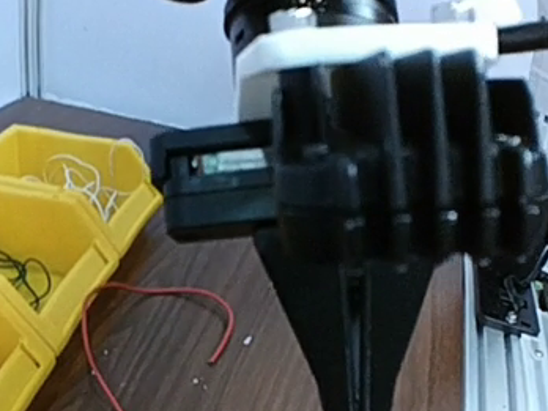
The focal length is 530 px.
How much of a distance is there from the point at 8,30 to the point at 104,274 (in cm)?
58.1

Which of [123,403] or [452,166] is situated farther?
[123,403]

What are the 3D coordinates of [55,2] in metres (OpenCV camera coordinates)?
(-0.351, -0.345, 0.787)

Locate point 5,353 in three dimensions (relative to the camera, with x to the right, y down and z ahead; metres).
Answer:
(-0.182, 0.096, 0.317)

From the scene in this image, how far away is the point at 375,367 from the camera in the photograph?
5.25 inches

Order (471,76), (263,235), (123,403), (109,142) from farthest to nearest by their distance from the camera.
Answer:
(109,142) > (123,403) > (263,235) > (471,76)

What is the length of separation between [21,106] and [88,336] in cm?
53.4

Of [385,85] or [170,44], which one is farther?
[170,44]

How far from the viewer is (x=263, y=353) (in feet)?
1.318

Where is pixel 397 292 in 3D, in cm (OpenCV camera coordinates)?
(3.2, 2.2, 13.2)

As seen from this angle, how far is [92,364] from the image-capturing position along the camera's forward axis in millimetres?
359

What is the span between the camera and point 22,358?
0.302 meters

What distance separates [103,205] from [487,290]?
1.307 feet

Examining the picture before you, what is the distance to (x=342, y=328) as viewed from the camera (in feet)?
0.430

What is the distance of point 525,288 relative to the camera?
0.521m

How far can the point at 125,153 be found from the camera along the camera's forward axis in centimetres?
50.9

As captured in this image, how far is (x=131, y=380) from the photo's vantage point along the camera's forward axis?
35.5cm

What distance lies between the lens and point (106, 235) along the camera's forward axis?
1.386 feet

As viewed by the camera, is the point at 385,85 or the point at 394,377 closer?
the point at 385,85

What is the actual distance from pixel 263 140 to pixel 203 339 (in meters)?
0.301

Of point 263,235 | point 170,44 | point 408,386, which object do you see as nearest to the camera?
point 263,235

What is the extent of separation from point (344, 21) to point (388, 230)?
109mm
